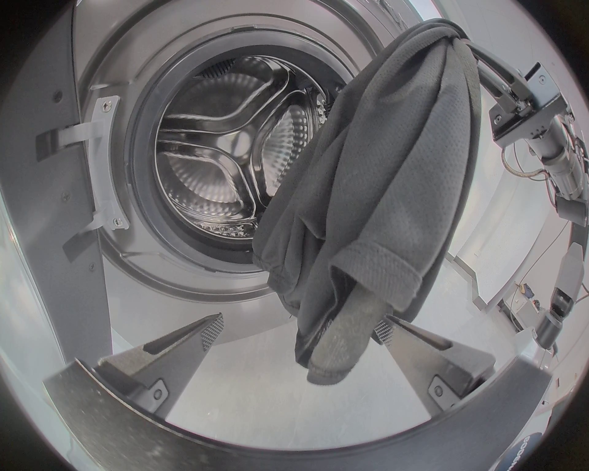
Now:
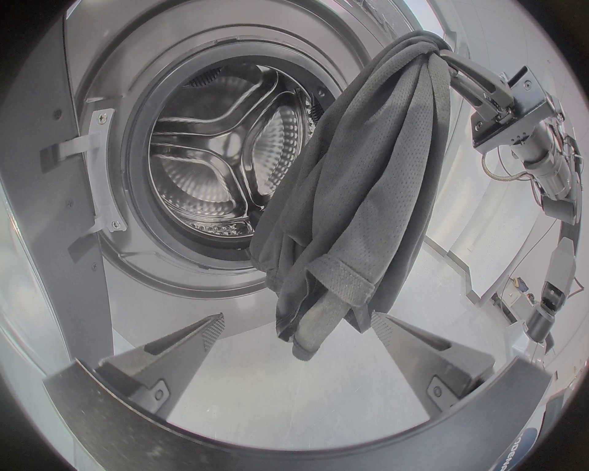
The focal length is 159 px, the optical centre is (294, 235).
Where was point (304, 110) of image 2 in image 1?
[315, 110]
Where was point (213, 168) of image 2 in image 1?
[221, 167]
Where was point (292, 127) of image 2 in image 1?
[301, 127]
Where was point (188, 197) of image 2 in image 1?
[195, 197]
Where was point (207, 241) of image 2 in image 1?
[213, 242]
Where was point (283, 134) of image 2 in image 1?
[293, 134]
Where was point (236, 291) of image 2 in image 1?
[242, 295]
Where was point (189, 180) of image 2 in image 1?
[196, 179]
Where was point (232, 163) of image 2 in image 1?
[241, 163]
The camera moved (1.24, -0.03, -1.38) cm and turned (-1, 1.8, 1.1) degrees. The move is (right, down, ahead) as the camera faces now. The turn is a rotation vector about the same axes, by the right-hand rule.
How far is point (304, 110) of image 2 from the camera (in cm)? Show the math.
Same point in image 1: (315, 110)
Lens distortion: too large to triangulate
Depth by eye ≈ 42.6 cm
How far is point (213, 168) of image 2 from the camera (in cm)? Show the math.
Same point in image 1: (221, 167)
Lens distortion: too large to triangulate
Depth by eye ≈ 39.9 cm
